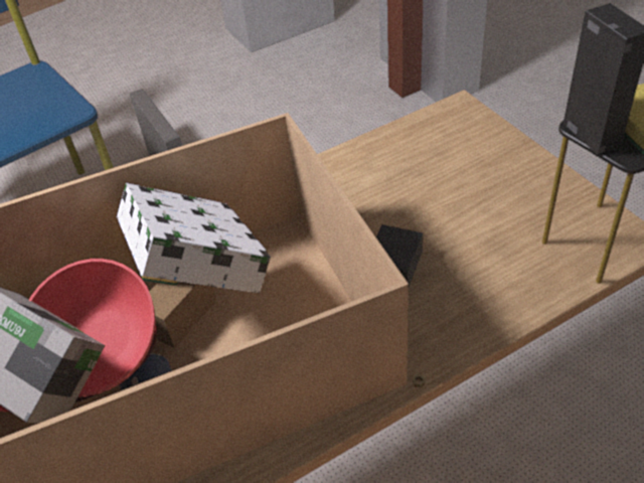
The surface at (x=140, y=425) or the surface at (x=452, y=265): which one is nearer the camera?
The surface at (x=140, y=425)
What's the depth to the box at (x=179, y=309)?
1.09 m
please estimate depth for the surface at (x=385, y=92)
2.85 m
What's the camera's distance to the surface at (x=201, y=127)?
2.78 m
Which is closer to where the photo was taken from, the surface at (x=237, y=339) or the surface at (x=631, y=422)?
The surface at (x=237, y=339)
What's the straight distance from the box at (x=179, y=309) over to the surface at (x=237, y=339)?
0.10 m
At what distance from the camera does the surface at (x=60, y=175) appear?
2.65 m
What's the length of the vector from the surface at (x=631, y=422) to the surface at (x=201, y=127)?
1.80 m
